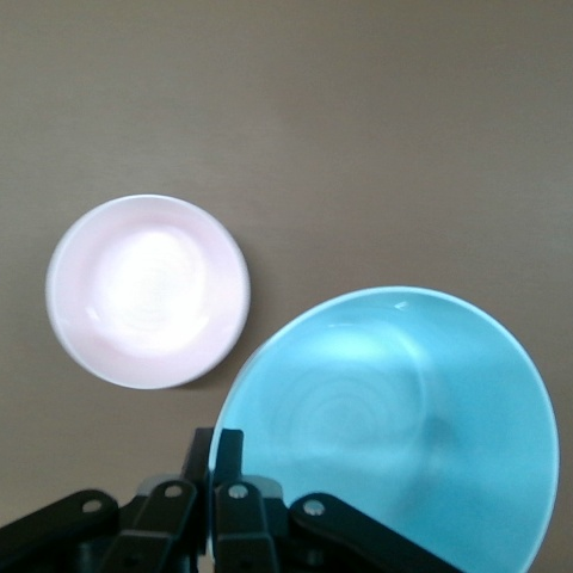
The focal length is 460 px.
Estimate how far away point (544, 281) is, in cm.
34.5
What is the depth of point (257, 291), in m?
0.345
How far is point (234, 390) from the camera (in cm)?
17.8
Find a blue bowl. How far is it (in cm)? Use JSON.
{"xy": [394, 400], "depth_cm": 19.5}
